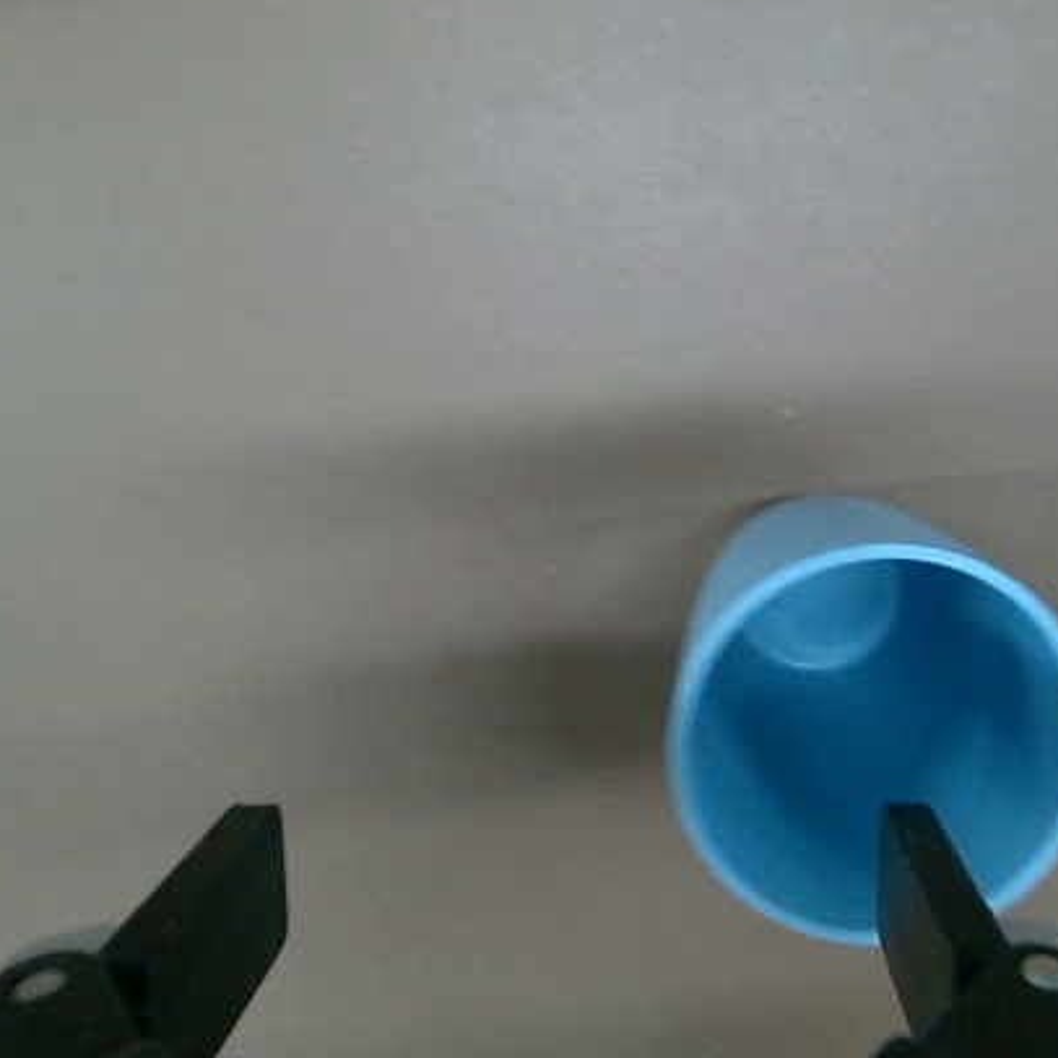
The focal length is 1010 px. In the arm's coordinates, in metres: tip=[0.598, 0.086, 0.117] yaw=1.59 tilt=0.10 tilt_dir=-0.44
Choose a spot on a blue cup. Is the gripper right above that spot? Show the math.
Blue cup: pixel (866, 669)
Where the gripper would land: (630, 585)
Error right in the image: about 0.066 m
Error up in the image: about -0.023 m
Image right, in the arm's axes = (cos(yaw), sin(yaw)) = (cos(1.59), sin(1.59)) = (-0.019, 1.000)
Image up, in the arm's axes = (-sin(yaw), cos(yaw)) = (-1.000, -0.019)
Move = error right * image right + error up * image up = 0.066 * (-0.019, 1.000) + (-0.023) * (-1.000, -0.019) = (0.022, 0.066) m
Target = tip + move = (0.598, 0.086) + (0.022, 0.066) = (0.620, 0.152) m
Distance to move = sqrt(0.022^2 + 0.066^2) = 0.070 m
Lined up (within 0.02 m)? 0.070 >= 0.02, so no
